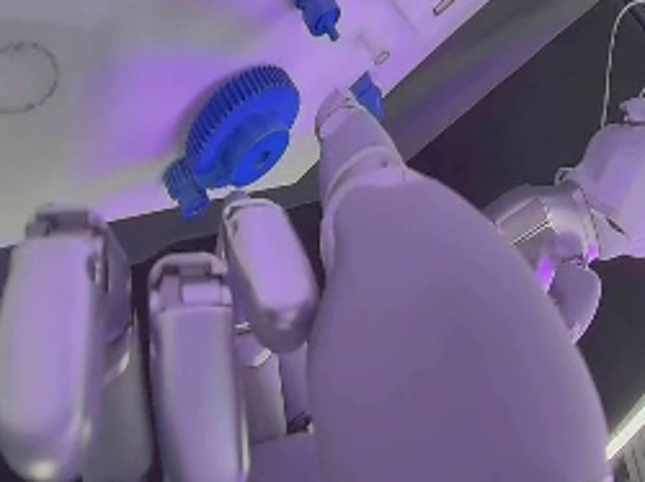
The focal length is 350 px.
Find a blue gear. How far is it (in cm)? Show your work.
Location: (241, 132)
Opposite edges: (195, 178), (290, 83)
Size in the image = √((290 − 195)² + (178 − 83)²) = 134 px
Real size ≈ 5.6 cm
Depth = focal length × real size / size in the image = 350 × 5.6 / 134 = 14.6 cm
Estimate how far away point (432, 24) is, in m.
0.20
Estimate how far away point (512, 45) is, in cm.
38.7
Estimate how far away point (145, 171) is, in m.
0.16
